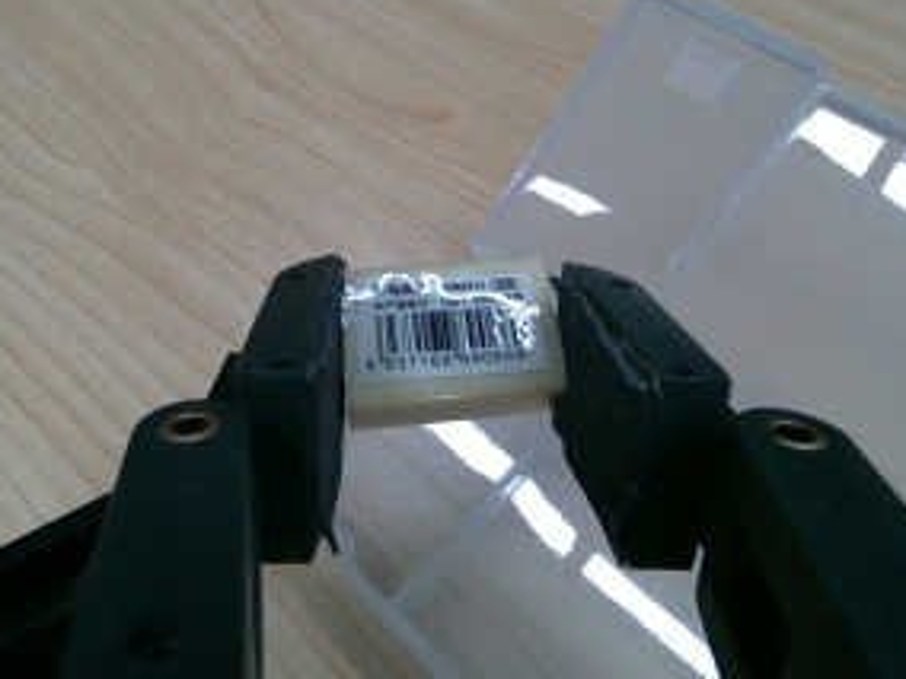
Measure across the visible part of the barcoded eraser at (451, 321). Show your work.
Physical size ≈ 2.3 cm
Edges: (449, 266), (457, 419)
Size in the image = √((457 − 449)² + (419 − 266)²) = 153 px
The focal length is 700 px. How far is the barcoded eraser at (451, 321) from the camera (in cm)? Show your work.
Distance from the camera = focal length × physical size ÷ size in the image = 700 × 2.3 ÷ 153 = 10.5 cm
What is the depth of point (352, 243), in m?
0.20
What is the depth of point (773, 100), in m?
0.14
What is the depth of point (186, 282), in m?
0.19
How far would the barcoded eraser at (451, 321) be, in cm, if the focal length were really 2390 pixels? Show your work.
Distance from the camera = focal length × physical size ÷ size in the image = 2390 × 2.3 ÷ 153 = 35.9 cm
